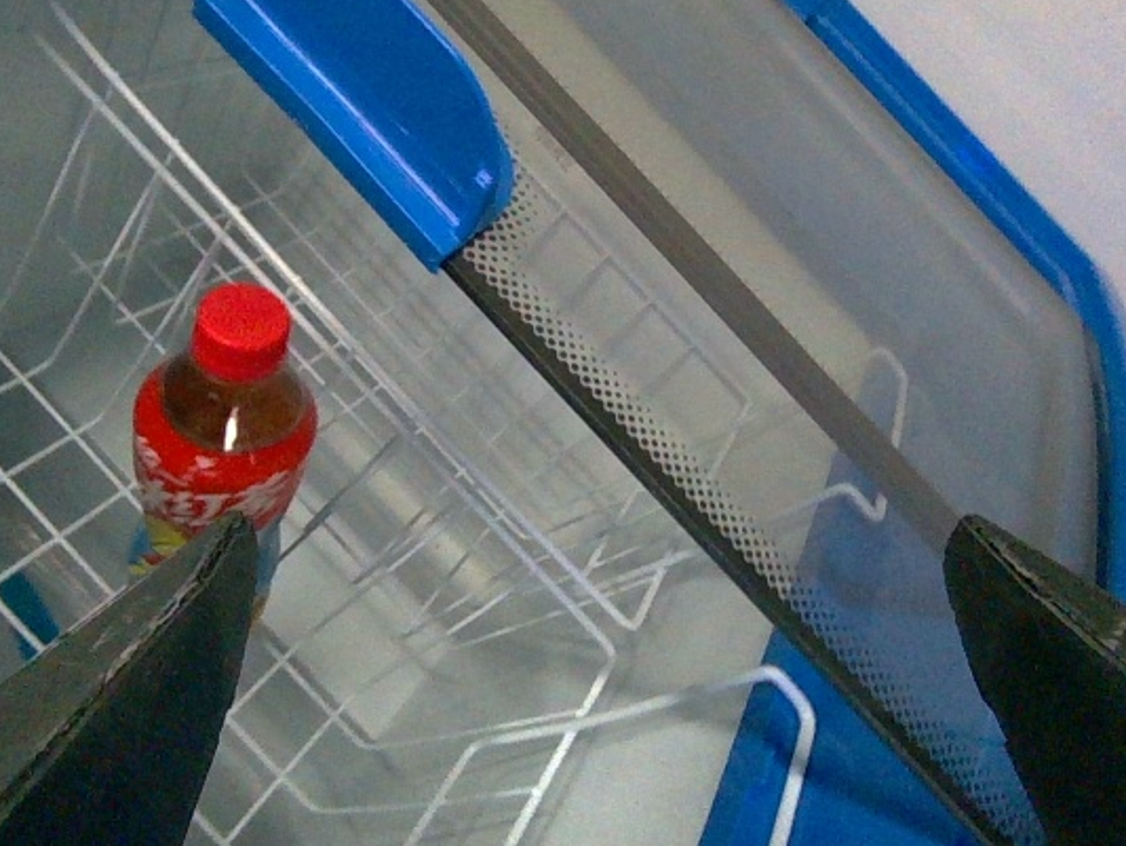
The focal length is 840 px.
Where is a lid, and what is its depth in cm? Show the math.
Position in the image: (241, 330)
Edge pixels: (233, 380), (248, 285)
Size in pixels = sqrt((248 - 233)^2 + (380 - 285)^2) = 96 px
Real size ≈ 3.2 cm
Distance from the camera = focal length * real size / size in pixels = 840 * 3.2 / 96 = 28.0 cm
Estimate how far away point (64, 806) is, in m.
0.066
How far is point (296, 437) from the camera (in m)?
0.294
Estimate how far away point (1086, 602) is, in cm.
8.1
